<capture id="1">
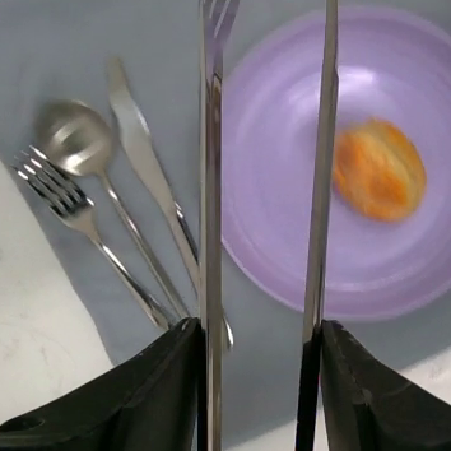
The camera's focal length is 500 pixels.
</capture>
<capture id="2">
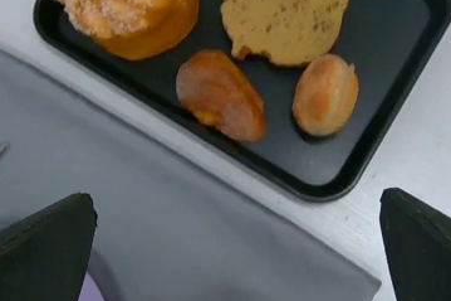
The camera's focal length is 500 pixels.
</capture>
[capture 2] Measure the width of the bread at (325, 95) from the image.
Roughly 0.051m.

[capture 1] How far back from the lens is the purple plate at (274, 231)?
Maybe 0.349m.

